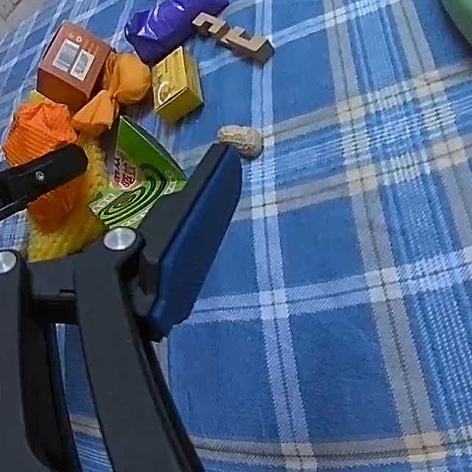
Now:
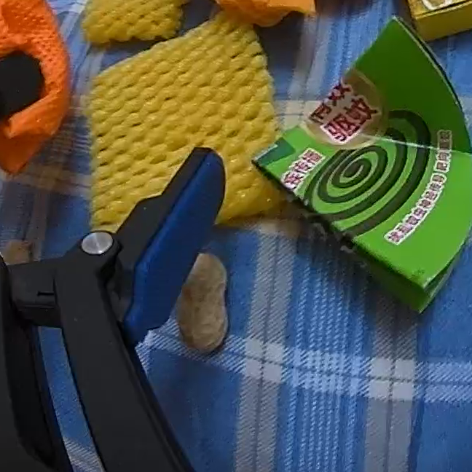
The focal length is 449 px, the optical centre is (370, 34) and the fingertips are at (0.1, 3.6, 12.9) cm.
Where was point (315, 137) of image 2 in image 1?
[115, 188]
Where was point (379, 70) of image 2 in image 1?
[127, 147]
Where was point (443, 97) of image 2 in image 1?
[159, 155]
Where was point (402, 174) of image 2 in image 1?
[147, 197]
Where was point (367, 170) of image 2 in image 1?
[132, 199]
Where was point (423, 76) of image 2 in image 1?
[145, 146]
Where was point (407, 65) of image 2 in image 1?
[137, 143]
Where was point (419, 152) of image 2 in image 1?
[160, 185]
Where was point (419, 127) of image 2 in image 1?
[158, 172]
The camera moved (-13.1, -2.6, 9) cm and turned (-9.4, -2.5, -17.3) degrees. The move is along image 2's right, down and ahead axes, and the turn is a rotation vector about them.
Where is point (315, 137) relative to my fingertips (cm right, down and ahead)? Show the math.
Same point in image 1: (115, 188)
Lens distortion: too large to triangulate
Depth by eye ≈ 13.5 cm
Right of the camera = (x - centre x) × depth / focal length = (315 - 370) × 13.5 / 449 = -1.7 cm
Down from the camera = (y - centre y) × depth / focal length = (137 - 34) × 13.5 / 449 = 3.1 cm
From the fingertips = (right, down, depth) - fingertips = (-1.7, 3.1, 13.5) - (0.1, 3.6, 12.9) = (-1.8, -0.5, 0.6) cm
Between the fingers? maybe
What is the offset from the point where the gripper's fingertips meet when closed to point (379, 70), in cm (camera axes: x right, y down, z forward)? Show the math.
Same point in image 1: (127, 147)
Lens distortion: too large to triangulate
Depth by eye ≈ 12.7 cm
Right of the camera = (x - centre x) × depth / focal length = (379 - 370) × 12.7 / 449 = 0.3 cm
Down from the camera = (y - centre y) × depth / focal length = (70 - 34) × 12.7 / 449 = 1.0 cm
From the fingertips = (right, down, depth) - fingertips = (0.3, 1.0, 12.7) - (0.1, 3.6, 12.9) = (0.2, -2.6, -0.2) cm
Between the fingers? no
